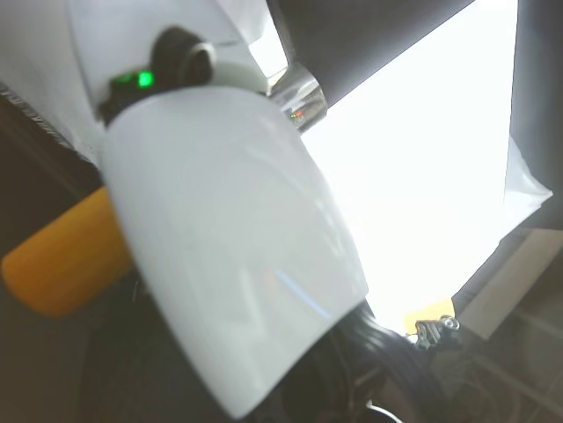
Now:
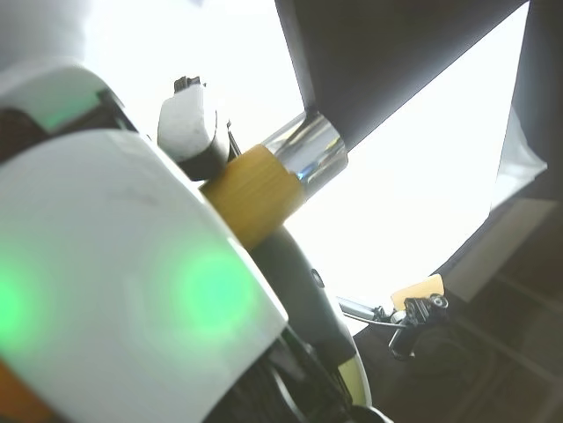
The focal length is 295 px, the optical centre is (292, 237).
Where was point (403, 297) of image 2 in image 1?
[414, 320]
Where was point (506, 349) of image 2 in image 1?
[535, 392]
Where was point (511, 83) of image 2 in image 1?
[507, 117]
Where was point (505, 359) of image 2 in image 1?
[536, 405]
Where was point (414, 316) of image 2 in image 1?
[426, 338]
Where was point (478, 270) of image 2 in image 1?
[495, 306]
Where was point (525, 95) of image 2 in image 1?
[522, 128]
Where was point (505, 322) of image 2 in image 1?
[530, 361]
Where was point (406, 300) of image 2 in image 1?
[418, 322]
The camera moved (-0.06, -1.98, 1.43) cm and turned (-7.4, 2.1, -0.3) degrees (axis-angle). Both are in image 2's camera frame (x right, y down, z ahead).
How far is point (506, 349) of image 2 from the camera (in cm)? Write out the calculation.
Match in image 1: (535, 392)
Lens distortion: too large to triangulate
Depth ≈ 188.1 cm
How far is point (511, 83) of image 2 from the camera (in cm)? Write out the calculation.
Match in image 1: (507, 117)
Lens distortion: too large to triangulate
Depth ≈ 48.3 cm
